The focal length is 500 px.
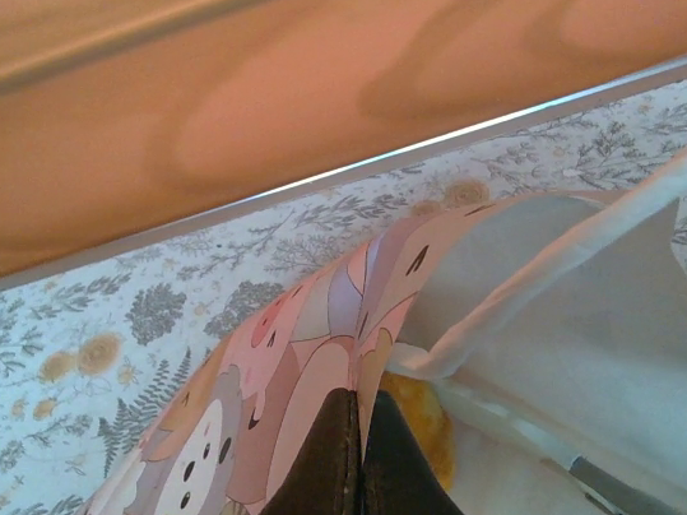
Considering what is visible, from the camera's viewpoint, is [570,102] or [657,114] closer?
[657,114]

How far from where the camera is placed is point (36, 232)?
52.5 cm

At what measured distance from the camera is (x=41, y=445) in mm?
399

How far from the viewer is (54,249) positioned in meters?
0.546

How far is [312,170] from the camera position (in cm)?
53.2

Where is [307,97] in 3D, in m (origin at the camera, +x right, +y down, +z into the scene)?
(-0.034, -0.152, 0.467)

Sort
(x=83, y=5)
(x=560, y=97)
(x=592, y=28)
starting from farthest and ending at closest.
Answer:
(x=560, y=97)
(x=592, y=28)
(x=83, y=5)

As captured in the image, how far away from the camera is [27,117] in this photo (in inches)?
16.83

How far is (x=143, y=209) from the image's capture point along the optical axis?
52.9cm

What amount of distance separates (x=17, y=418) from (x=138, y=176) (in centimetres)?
23.9

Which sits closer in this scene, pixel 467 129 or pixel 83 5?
pixel 83 5

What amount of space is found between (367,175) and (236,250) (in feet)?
0.488

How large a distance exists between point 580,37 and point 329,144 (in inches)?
10.55

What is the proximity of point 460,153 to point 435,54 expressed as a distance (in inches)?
3.79

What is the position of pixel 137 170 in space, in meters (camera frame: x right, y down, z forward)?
(-0.205, -0.087, 0.492)

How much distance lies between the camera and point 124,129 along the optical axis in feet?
1.494

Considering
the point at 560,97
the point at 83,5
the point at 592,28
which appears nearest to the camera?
the point at 83,5

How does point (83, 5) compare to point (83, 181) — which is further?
point (83, 181)

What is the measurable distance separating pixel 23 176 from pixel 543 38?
0.516 meters

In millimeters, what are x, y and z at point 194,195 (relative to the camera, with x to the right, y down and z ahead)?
(-159, -66, 529)

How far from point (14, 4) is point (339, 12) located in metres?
0.246

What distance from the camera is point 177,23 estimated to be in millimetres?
394

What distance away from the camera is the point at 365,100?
0.481 metres
